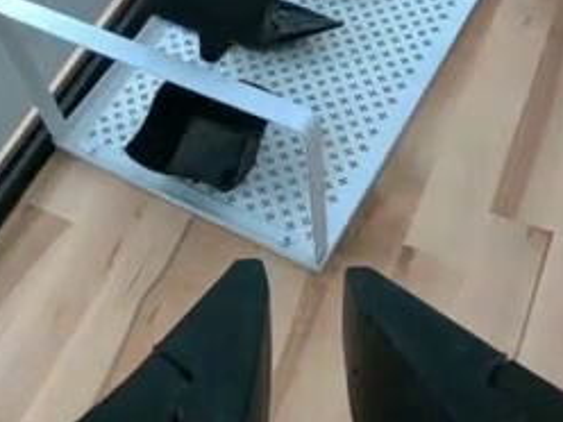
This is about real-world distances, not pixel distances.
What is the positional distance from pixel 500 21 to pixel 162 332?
0.357 metres

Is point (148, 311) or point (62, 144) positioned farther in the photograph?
point (62, 144)

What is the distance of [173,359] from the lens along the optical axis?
75mm

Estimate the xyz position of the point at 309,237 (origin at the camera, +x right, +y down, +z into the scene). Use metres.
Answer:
(0.018, 0.017, 0.500)

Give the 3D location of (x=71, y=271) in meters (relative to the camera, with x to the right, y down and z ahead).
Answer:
(-0.146, 0.042, 0.506)

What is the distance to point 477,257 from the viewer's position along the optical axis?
486 millimetres

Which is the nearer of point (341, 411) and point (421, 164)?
point (341, 411)

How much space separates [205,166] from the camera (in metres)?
0.522

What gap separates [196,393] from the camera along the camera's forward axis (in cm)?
6.8

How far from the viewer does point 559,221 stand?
49.5 centimetres

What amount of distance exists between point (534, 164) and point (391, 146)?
99 millimetres

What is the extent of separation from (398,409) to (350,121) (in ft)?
1.555

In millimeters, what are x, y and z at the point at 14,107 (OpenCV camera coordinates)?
(-637, -246, 1707)

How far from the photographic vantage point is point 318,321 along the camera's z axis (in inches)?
18.65

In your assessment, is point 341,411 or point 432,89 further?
point 432,89

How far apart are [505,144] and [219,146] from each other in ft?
0.668

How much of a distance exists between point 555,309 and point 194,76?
10.42 inches

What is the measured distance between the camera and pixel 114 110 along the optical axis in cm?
57.1

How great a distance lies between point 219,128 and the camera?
53.7 cm

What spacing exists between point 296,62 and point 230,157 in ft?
0.355

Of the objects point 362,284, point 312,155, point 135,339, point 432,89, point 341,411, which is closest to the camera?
point 362,284

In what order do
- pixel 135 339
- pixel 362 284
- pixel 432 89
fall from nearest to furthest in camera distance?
pixel 362 284
pixel 135 339
pixel 432 89

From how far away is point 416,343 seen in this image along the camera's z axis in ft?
0.266
